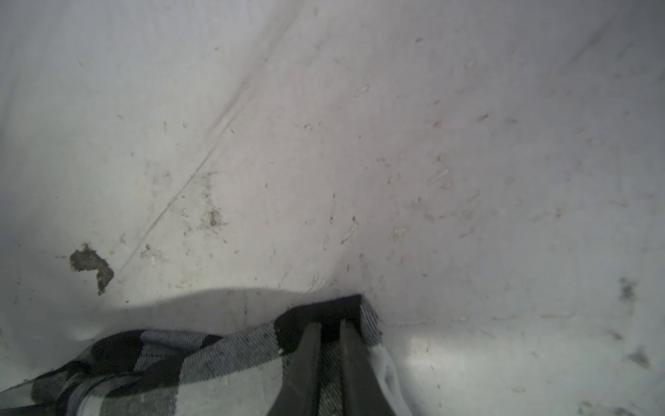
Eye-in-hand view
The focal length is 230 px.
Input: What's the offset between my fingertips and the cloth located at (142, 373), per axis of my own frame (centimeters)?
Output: left: 8.9 / down: 3.2 / forward: 0.5
